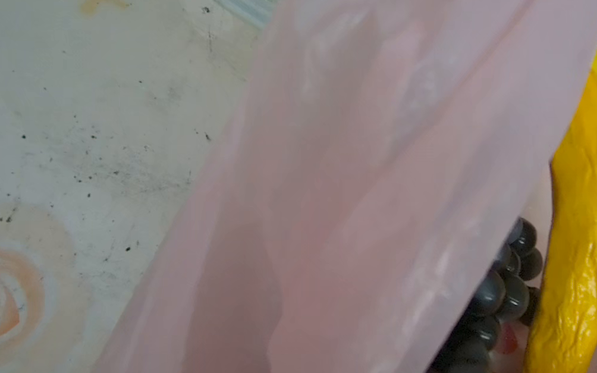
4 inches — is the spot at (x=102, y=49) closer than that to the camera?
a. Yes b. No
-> b.
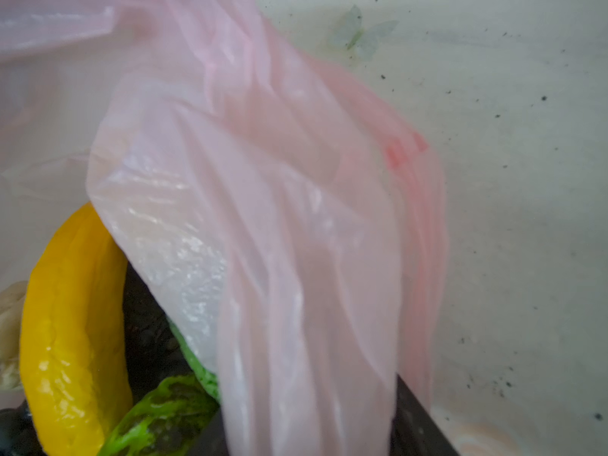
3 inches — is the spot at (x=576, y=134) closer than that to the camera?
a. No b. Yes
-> a.
